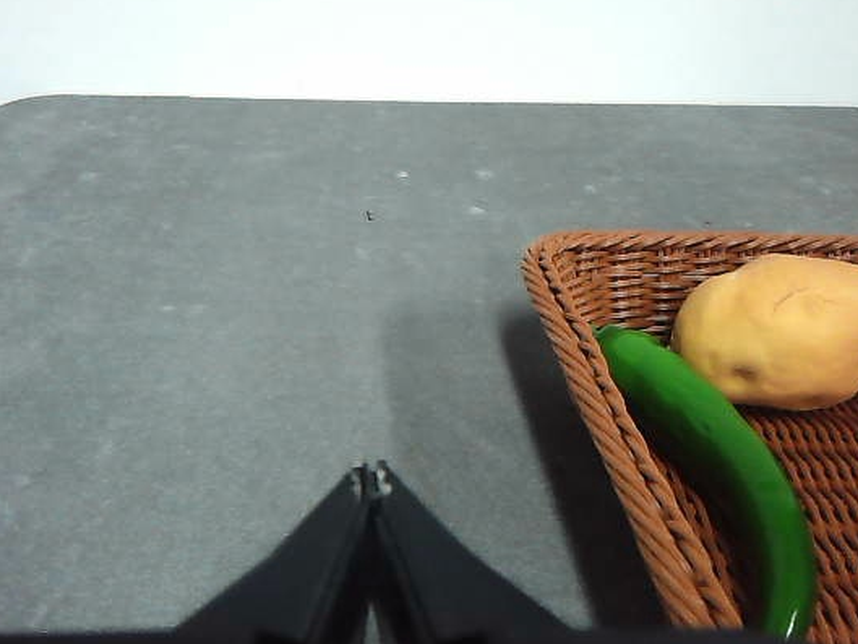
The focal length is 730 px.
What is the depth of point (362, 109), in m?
0.701
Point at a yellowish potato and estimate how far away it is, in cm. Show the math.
Position in the image: (782, 330)
Opposite edges: (774, 255), (774, 406)
Span in the image = 406 - 255 = 151 px
Physical span ≈ 6.3 cm
Depth = focal length · physical span / span in the image = 730 · 6.3 / 151 = 30.5 cm
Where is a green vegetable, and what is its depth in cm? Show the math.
Position in the image: (694, 427)
Opposite edges: (693, 486), (765, 445)
Span in the image = √((765 - 693)² + (486 - 445)²) = 83 px
Physical span ≈ 2.9 cm
Depth = focal length · physical span / span in the image = 730 · 2.9 / 83 = 25.5 cm
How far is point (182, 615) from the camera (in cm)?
24.3
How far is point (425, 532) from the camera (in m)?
0.102
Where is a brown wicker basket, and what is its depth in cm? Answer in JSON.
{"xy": [587, 278], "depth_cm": 34.6}
